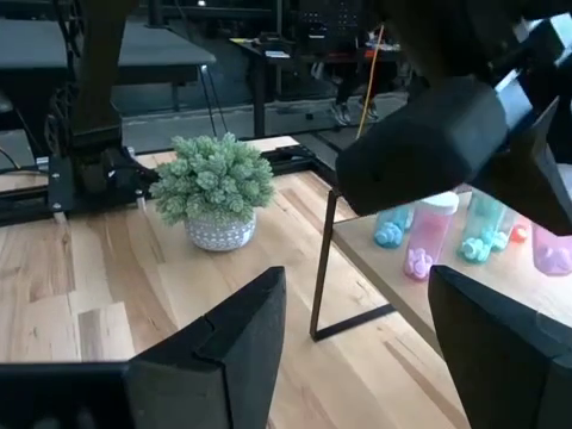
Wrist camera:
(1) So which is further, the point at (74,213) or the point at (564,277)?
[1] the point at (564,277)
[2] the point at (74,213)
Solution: 2
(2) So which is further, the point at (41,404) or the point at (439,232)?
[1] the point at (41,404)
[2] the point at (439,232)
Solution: 2
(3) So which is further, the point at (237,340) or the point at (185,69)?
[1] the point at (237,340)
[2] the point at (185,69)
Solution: 2
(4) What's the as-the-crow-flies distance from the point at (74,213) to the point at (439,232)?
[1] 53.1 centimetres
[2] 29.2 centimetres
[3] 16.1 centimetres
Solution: 1
